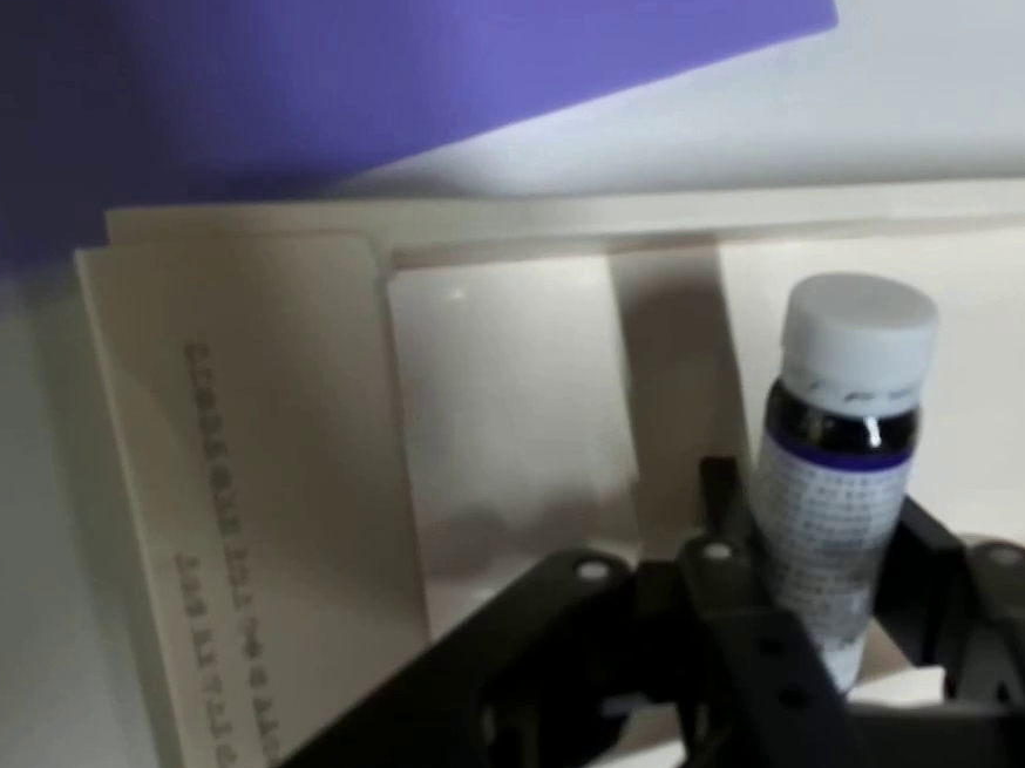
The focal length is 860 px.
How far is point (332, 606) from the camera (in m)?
0.12
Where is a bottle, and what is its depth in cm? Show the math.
Location: (832, 501)
Opposite edges: (752, 460), (904, 494)
Span in pixels = √((904 − 752)² + (494 − 460)²) = 156 px
Real span ≈ 2.4 cm
Depth = focal length × real span ÷ span in pixels = 860 × 2.4 ÷ 156 = 13.2 cm
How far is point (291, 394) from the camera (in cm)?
11.3
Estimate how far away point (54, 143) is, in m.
0.12
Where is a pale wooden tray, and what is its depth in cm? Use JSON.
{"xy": [591, 219], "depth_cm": 12.9}
